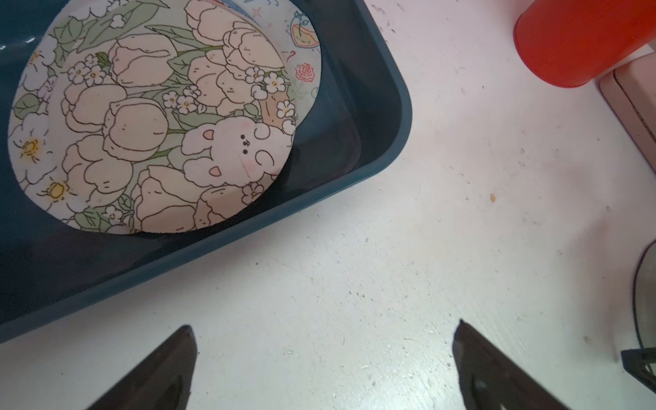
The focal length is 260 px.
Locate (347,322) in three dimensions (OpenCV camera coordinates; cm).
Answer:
(1.5, 8.7, 21.5)

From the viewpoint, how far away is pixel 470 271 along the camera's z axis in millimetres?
238

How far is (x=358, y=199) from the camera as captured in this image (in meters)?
0.237

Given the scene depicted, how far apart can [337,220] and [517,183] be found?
0.600 feet

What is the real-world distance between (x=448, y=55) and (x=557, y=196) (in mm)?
174

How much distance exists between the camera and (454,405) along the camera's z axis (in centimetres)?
21.4

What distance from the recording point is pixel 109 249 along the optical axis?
0.646 ft

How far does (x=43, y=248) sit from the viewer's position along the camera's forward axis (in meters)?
0.192

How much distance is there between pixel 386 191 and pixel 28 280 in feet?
0.920

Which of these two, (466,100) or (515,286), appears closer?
(515,286)

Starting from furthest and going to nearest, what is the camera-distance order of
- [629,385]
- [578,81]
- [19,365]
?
[578,81]
[629,385]
[19,365]

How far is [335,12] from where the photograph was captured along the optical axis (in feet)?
0.733

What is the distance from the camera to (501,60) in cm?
29.4

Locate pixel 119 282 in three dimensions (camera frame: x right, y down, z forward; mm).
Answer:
(-107, 37, 135)

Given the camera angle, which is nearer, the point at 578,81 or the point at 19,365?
the point at 19,365

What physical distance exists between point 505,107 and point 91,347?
0.414 metres

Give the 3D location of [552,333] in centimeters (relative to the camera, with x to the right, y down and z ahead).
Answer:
(19.3, 10.3, 23.7)

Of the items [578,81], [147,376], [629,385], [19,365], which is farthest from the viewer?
[578,81]

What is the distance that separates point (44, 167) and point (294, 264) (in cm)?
19.0

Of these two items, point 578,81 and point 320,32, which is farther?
point 578,81

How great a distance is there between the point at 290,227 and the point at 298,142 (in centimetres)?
7.2

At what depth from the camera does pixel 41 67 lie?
19.3 centimetres

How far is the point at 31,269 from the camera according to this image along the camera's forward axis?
187mm
